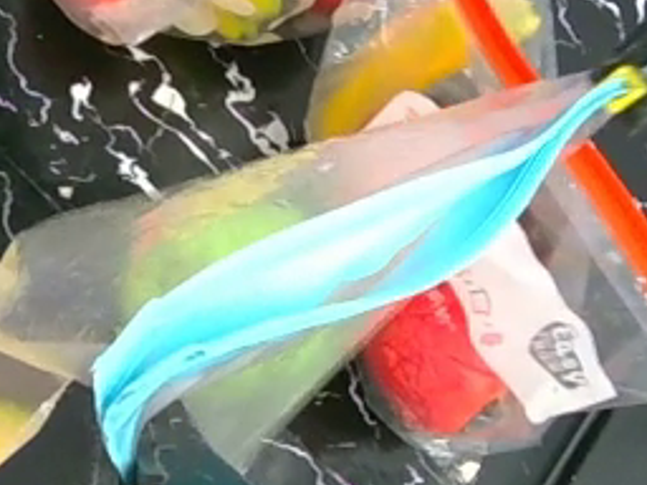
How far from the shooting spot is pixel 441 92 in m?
0.42

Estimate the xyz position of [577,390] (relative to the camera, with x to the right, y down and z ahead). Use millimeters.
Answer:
(90, 53, 375)

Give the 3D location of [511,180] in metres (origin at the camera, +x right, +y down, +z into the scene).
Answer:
(0.033, -0.011, 0.189)

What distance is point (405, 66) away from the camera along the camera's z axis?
0.44 metres

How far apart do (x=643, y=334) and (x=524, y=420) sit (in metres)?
0.09

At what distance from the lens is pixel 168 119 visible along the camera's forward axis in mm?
519

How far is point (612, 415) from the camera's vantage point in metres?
0.58

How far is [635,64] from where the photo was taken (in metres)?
0.24

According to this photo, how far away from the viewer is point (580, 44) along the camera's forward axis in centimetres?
66.1

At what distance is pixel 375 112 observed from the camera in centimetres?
45.5

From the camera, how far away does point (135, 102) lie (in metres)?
0.51

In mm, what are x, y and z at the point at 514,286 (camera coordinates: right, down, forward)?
(68, 16, 379)

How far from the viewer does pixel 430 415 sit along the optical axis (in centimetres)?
45.3
